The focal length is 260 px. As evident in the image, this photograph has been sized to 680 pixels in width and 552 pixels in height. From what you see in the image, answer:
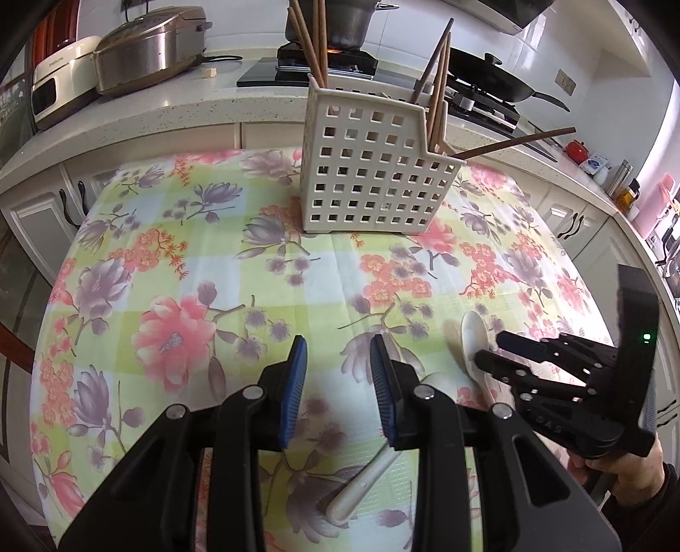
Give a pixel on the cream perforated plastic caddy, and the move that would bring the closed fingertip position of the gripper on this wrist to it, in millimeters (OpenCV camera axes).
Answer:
(370, 178), offset (28, -123, 88)

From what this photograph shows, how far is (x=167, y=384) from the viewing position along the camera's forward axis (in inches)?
6.03

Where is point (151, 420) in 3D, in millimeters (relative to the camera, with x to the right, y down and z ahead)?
(-136, 103, 133)

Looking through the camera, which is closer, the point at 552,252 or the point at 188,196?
the point at 188,196

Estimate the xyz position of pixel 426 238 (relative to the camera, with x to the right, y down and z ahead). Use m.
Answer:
(0.104, -0.049, 0.298)

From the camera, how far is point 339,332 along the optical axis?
20.7 cm

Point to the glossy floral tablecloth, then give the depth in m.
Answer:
[191, 263], 0.220 m

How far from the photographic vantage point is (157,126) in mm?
263

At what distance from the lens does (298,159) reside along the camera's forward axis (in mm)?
354

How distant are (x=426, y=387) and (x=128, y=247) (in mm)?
300

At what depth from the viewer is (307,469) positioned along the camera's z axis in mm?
141

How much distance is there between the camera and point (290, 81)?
0.320 meters

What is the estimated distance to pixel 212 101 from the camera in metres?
0.263

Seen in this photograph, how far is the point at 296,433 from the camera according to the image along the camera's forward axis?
15.5 cm

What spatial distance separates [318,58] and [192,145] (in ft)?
0.846

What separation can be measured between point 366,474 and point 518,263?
0.331 meters

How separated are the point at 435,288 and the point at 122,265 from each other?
0.326 metres

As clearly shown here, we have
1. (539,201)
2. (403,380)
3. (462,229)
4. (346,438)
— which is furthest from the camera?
(539,201)

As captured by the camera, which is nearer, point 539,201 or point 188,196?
point 188,196
